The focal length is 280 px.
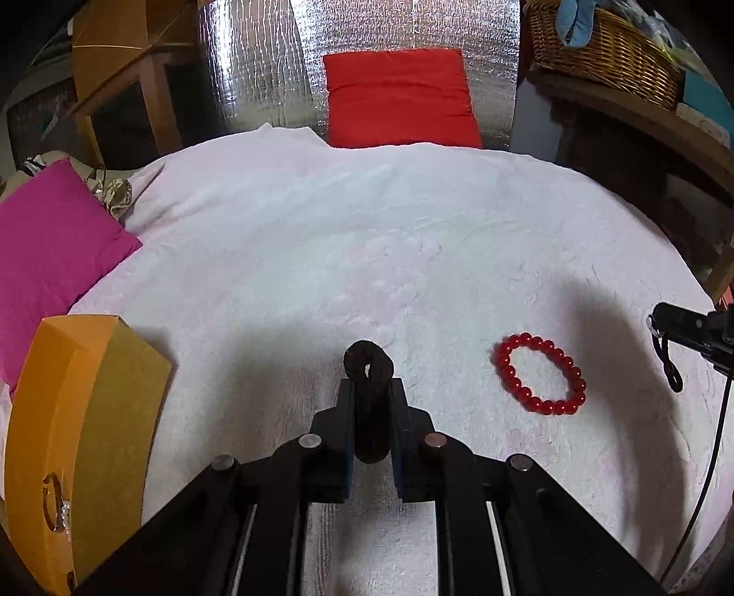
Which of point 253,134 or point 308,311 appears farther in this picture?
point 253,134

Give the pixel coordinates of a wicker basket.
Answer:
(601, 49)

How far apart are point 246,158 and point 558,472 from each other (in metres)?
0.599

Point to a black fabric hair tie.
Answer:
(367, 363)

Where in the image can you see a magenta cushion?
(51,247)

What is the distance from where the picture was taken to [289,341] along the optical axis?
0.193 m

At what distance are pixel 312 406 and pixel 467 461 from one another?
0.113 m

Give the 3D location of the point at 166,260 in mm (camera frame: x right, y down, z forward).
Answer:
(-257, -69, 291)

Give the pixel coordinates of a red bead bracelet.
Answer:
(540,372)

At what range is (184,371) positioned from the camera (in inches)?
7.08

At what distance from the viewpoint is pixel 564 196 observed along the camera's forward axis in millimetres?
345

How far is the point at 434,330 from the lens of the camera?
7.38 inches

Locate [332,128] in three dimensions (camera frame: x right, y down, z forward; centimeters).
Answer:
(-8.6, -47.4, 60.2)

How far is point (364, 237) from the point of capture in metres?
0.264

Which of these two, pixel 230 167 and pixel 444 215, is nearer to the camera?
pixel 444 215

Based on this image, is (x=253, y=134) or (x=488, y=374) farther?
(x=253, y=134)

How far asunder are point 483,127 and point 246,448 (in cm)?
103.2

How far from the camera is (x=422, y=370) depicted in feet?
0.554

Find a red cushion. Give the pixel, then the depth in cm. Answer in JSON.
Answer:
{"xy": [398, 97], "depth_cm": 56.7}

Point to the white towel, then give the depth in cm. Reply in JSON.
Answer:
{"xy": [321, 237], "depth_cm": 27.3}

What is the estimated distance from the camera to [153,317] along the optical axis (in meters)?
0.221

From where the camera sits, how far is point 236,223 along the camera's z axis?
330mm

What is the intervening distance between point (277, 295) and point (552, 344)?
21.4 cm
